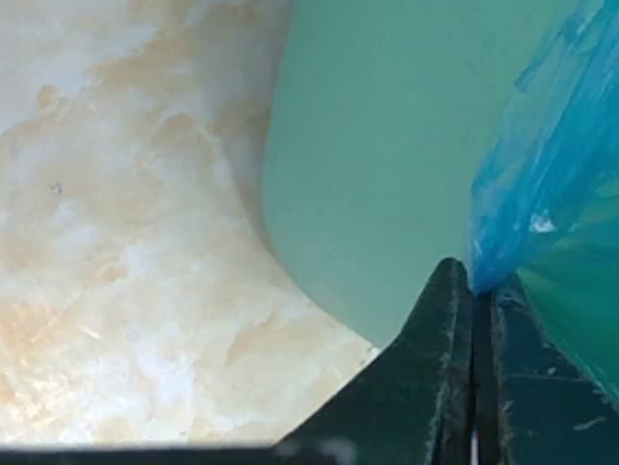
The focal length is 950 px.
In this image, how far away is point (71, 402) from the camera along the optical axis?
29.4 centimetres

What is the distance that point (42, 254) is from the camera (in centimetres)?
28.5

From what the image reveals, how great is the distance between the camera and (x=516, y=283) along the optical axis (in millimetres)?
138

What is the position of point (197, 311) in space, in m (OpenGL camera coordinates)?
(-0.033, -0.024, -0.304)

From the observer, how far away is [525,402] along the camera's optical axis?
9.3 centimetres

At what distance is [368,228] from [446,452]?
0.532ft

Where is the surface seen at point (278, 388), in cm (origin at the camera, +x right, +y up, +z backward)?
(-0.8, -5.0, -31.8)

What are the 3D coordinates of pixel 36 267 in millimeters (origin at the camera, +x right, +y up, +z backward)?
(-75, -9, -285)

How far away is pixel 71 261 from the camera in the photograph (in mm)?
288

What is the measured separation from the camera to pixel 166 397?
0.304 m

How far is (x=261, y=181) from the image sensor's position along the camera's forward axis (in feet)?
0.998

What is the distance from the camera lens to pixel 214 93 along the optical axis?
296mm

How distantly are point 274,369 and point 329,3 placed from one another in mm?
119

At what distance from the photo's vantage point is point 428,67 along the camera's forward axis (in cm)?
22.2
